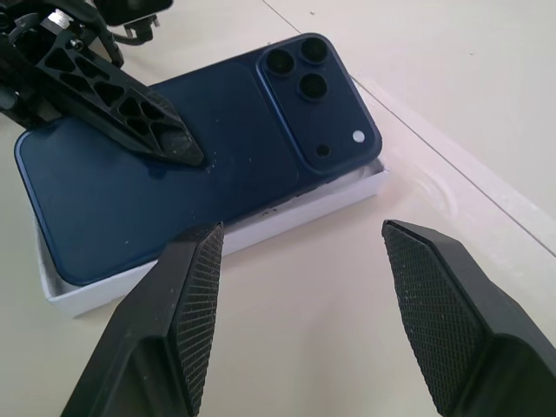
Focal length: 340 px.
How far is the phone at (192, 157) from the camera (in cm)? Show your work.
Actual size ≈ 15.7 cm
Endpoints: (36, 216), (358, 95)
Size in pixels = √((358 - 36)² + (216 - 95)²) = 344 px
Distance = focal length × actual size / size in pixels = 340 × 15.7 / 344 = 15.5 cm
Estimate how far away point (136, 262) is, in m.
0.138
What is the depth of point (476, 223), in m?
0.202
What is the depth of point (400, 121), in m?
0.252
